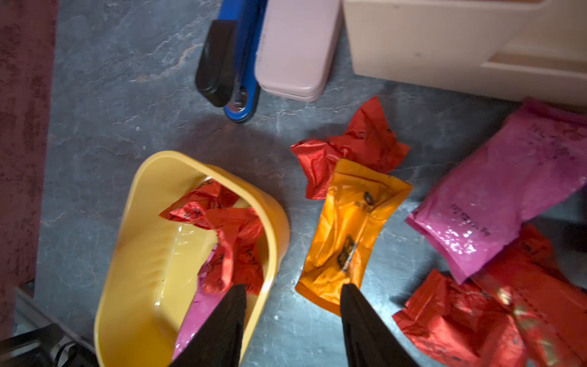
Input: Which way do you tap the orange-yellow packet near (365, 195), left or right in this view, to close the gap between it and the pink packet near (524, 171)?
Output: Right
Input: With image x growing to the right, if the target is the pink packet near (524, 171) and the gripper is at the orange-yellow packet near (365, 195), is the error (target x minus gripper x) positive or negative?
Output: Positive
